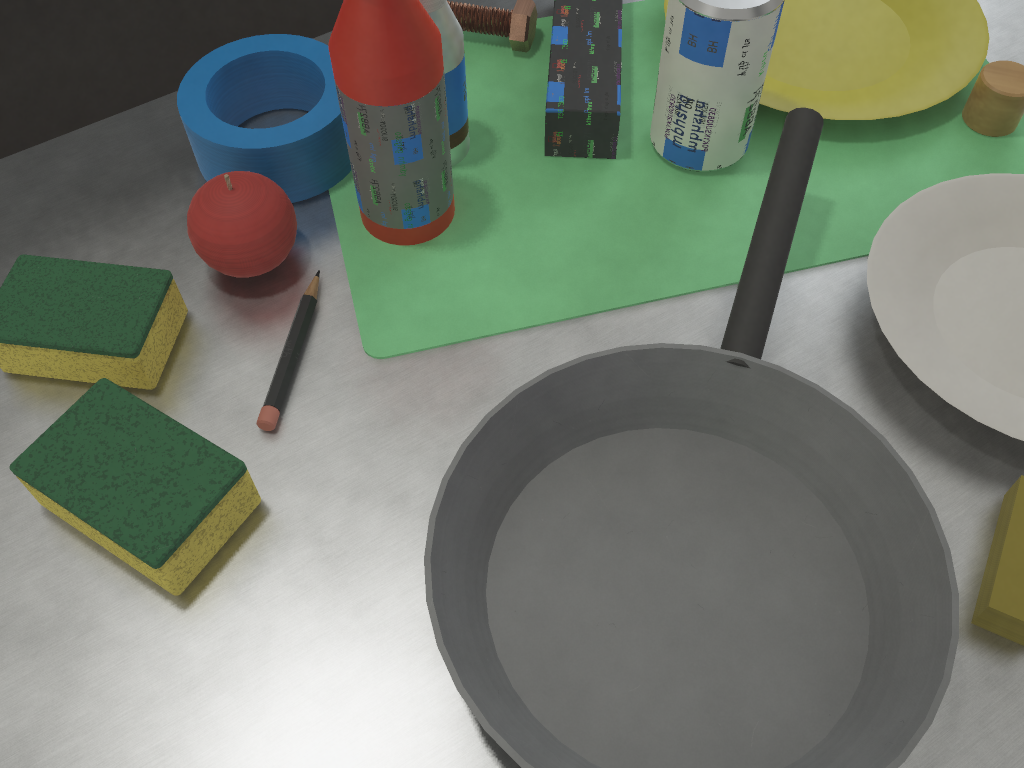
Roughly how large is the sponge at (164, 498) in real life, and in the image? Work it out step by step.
Real span ≈ 10.6 cm
Opposite edges: (54, 423), (226, 541)
Span in the image = √((226 - 54)² + (541 - 423)²) = 209 px
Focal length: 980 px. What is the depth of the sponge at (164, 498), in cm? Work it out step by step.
Distance from the camera = focal length × real span / span in the image = 980 × 10.6 / 209 = 49.7 cm
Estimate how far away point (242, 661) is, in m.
0.467
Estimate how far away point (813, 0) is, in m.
0.745
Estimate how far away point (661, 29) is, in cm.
73.3
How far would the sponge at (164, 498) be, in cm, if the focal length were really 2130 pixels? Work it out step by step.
Distance from the camera = focal length × real span / span in the image = 2130 × 10.6 / 209 = 108.0 cm
